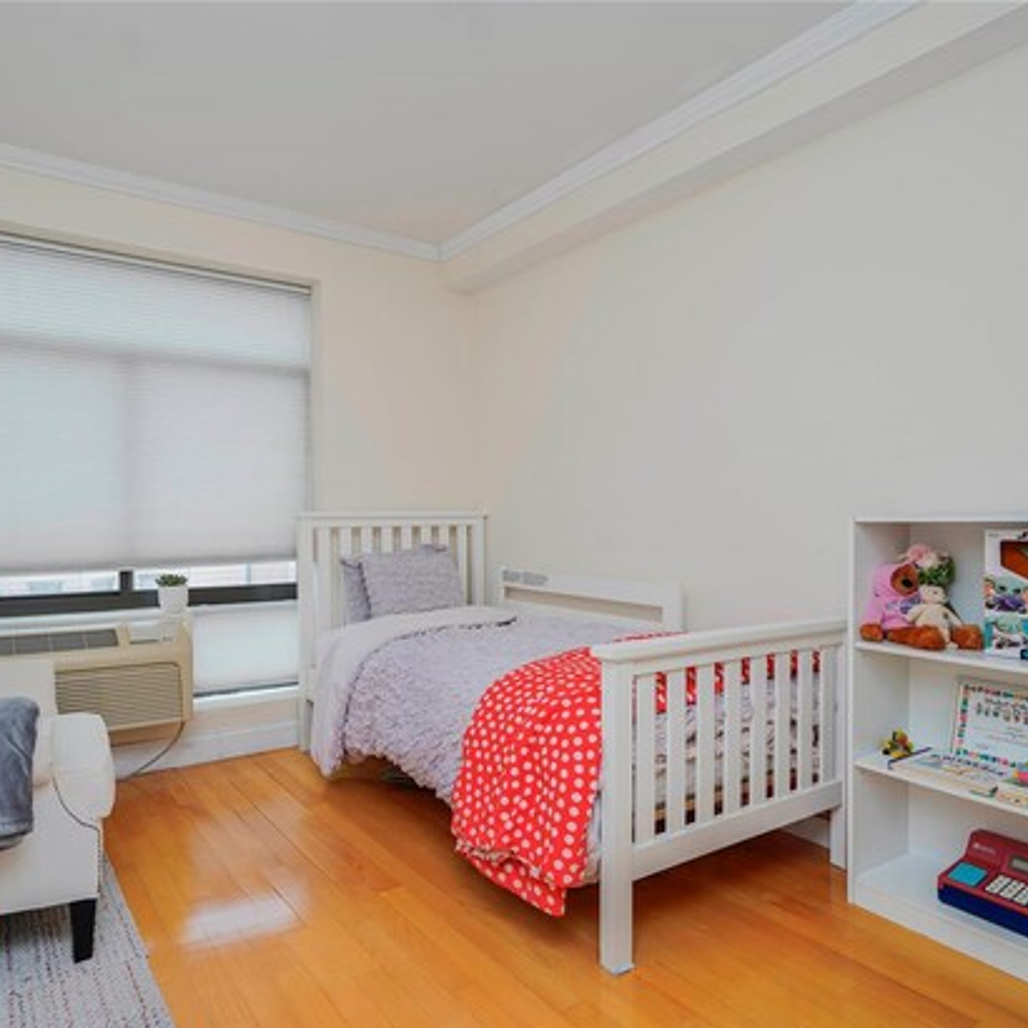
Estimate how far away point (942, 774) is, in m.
1.901
